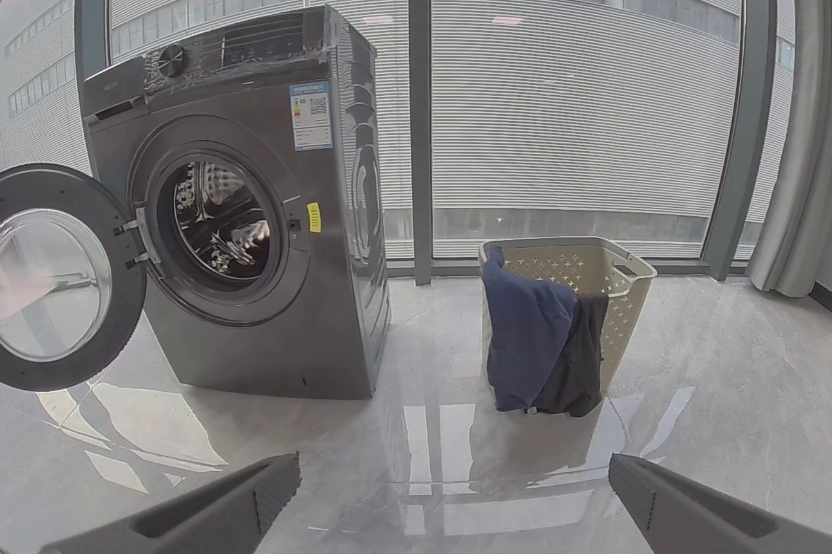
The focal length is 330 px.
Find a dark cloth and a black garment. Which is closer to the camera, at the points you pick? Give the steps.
Dark cloth: pixel (529, 312), depth ≈ 58.5 cm
Black garment: pixel (571, 391), depth ≈ 67.6 cm
Compare the depths: 58.5 < 67.6
Closer to the camera: dark cloth
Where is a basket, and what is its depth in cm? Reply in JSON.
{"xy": [588, 264], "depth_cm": 88.3}
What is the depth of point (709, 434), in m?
0.665
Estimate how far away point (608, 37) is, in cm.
104.3
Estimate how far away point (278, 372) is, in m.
0.754
